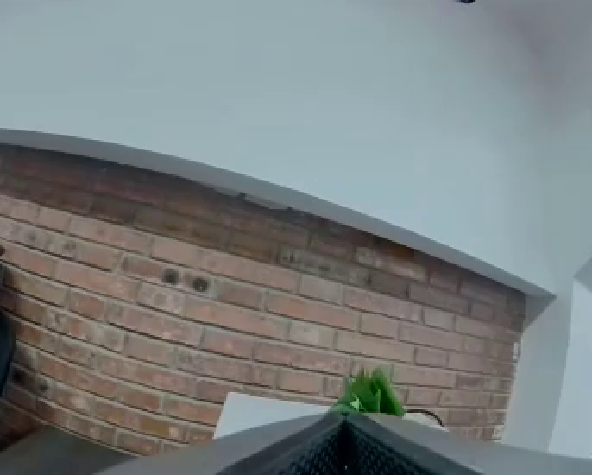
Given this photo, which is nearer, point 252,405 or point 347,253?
point 252,405

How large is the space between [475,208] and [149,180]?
2.782 ft

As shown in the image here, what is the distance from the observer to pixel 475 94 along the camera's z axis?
748 mm

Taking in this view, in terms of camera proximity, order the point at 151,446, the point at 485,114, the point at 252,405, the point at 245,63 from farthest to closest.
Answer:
the point at 485,114 > the point at 245,63 > the point at 151,446 > the point at 252,405

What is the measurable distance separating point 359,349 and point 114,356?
595 mm

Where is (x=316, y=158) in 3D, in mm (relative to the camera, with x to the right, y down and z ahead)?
(42, -172, 566)

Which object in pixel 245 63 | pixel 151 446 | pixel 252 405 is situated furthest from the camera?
pixel 245 63

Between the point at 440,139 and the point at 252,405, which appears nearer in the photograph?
the point at 252,405

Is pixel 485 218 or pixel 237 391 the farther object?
pixel 485 218

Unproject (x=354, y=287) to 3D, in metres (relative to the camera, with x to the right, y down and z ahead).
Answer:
(0.149, 0.127, 0.645)

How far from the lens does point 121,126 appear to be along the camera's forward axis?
1.718 ft

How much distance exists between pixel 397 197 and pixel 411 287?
10.51 inches

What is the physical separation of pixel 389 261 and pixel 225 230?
0.432 meters

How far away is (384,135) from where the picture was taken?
2.017 feet

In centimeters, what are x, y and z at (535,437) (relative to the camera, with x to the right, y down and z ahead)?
(76.2, 62.4, 45.7)

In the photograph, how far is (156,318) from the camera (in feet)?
1.828

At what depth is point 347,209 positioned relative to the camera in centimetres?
55.3

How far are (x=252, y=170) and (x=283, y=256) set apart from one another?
0.710ft

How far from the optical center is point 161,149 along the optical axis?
52.1cm

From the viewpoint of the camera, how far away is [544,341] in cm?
59.4

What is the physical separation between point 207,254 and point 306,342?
313 millimetres

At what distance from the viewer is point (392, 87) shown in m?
0.668

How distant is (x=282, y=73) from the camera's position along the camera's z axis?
616 millimetres
